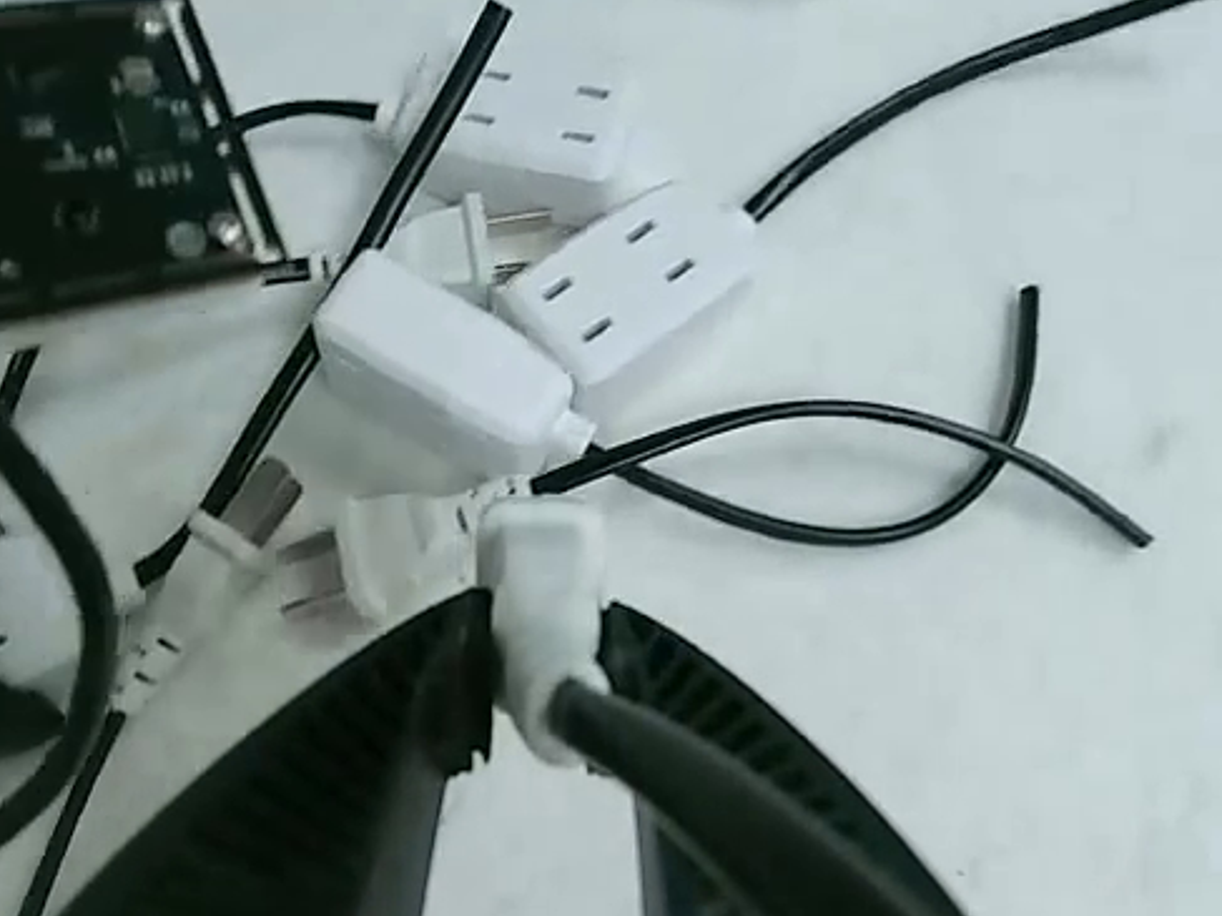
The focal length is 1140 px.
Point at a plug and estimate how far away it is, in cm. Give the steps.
Pixel: (636, 282)
Opposite edges: (590, 226), (684, 334)
Apparent size = √((684 − 590)² + (334 − 226)²) = 143 px
True size ≈ 2.9 cm
Depth = focal length × true size / apparent size = 1140 × 2.9 / 143 = 23.1 cm
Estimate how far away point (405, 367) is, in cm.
21.4
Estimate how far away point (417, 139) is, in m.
0.24
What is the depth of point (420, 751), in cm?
10.9
